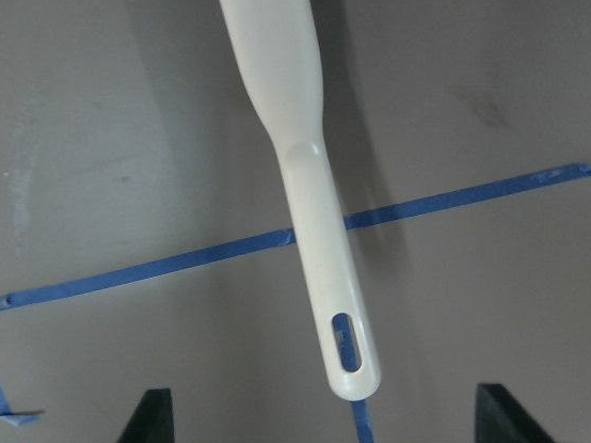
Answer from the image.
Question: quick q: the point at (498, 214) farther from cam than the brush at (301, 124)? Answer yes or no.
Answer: yes

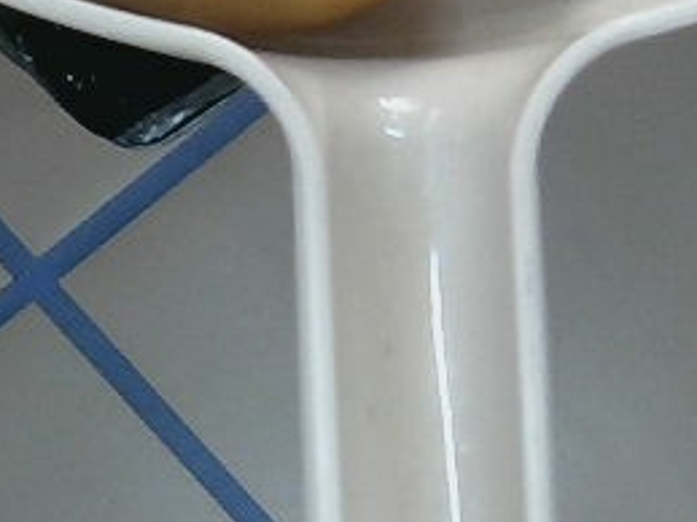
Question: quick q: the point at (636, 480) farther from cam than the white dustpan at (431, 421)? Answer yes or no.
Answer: yes

